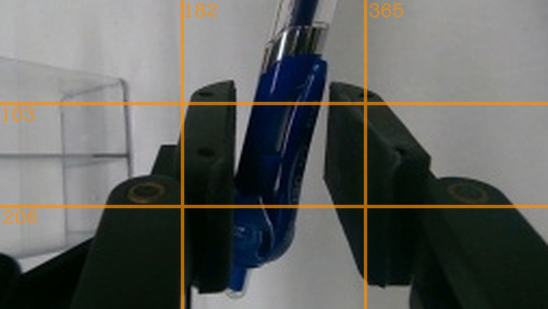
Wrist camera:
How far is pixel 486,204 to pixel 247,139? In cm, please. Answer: 4.2
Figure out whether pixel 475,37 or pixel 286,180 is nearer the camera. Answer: pixel 286,180
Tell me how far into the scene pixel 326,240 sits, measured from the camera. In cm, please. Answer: 19.2
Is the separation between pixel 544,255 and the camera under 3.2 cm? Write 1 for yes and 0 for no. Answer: 0
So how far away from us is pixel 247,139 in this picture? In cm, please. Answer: 9.0
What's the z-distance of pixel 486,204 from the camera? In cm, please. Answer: 7.2
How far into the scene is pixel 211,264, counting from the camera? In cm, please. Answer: 7.6
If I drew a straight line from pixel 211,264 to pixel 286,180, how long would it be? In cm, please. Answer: 2.3
